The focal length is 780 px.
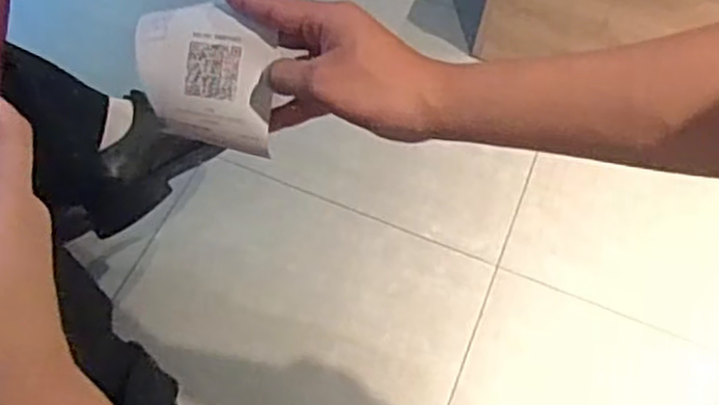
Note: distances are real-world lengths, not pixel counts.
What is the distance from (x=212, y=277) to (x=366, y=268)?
0.286 meters

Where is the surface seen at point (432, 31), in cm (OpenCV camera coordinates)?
(16.8, -39.5, 180.4)

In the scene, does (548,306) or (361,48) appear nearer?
(361,48)

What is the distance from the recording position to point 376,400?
1333mm

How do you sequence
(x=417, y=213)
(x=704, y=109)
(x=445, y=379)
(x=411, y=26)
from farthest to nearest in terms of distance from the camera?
(x=411, y=26), (x=417, y=213), (x=445, y=379), (x=704, y=109)

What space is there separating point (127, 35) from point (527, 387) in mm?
1157

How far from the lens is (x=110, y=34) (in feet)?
5.827

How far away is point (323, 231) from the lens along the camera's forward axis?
149.7 cm

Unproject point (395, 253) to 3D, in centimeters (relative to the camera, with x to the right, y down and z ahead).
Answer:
(6.9, 9.8, 149.0)

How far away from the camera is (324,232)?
149.7cm

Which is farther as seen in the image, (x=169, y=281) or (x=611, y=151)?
(x=169, y=281)

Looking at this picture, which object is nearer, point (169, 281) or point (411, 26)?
point (169, 281)

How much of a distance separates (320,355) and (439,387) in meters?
0.215

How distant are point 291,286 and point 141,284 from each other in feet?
0.867

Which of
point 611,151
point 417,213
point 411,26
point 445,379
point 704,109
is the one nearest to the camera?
point 704,109

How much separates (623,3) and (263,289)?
2.812 ft

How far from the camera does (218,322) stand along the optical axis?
1359 millimetres

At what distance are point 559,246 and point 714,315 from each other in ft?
0.959

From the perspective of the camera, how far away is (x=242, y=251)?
57.00 inches

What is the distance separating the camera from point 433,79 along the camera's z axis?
445mm

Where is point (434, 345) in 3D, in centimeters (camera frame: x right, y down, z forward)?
(13.4, 25.6, 141.0)

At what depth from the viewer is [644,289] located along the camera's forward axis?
1450mm

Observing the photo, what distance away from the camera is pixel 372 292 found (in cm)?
144.4
